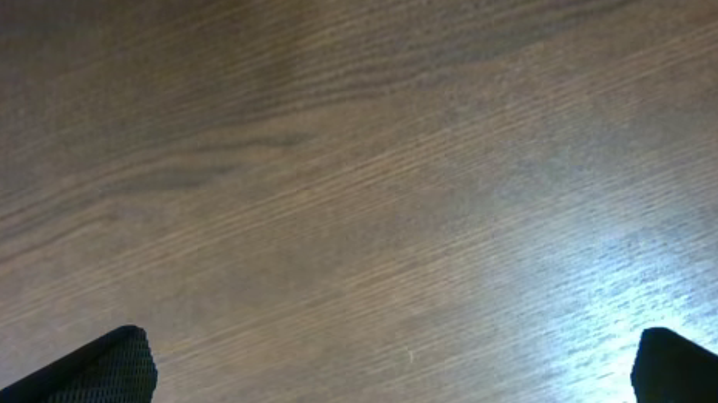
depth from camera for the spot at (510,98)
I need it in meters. Somewhere near 0.225 m.
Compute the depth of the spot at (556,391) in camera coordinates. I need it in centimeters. About 24.8 cm from the camera.
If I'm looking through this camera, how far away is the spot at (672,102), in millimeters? It's roughly 220 mm from the lens.
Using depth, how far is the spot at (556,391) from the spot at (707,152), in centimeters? It's about 13.6 cm.
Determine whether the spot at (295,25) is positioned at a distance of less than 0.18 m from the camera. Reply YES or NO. NO.
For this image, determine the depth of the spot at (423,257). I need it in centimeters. Maybe 24.1 cm.
